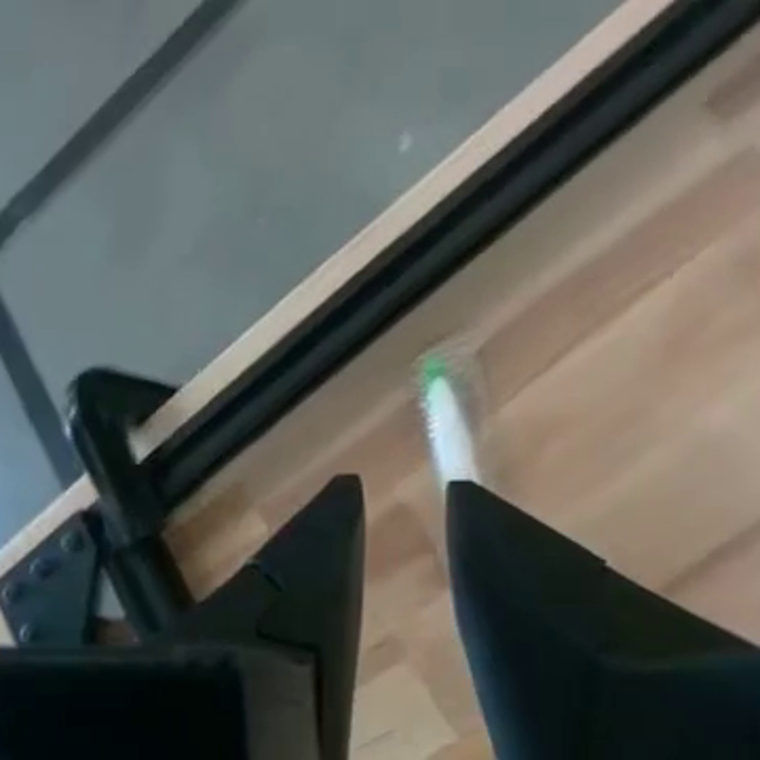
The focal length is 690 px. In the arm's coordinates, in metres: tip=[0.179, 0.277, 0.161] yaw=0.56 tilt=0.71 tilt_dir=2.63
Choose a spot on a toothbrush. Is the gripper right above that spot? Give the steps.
Toothbrush: at (442, 393)
Spot straight below the gripper: (532, 540)
Gap right in the image ≈ -0.029 m
Gap up in the image ≈ 0.056 m
Image right, in the arm's axes = (cos(yaw), sin(yaw)) = (cos(0.56), sin(0.56)) = (0.847, 0.531)
Image up, in the arm's axes = (-sin(yaw), cos(yaw)) = (-0.531, 0.847)
Move = gap right · image right + gap up · image up = -0.029 · (0.847, 0.531) + 0.056 · (-0.531, 0.847) = (-0.054, 0.032) m
New position = tip + move = (0.179, 0.277) + (-0.054, 0.032) = (0.125, 0.309) m
Length of the move = √((-0.054)² + 0.032²) = 0.063 m
Lined up (within 0.02 m)? 0.063 ≥ 0.02, so no
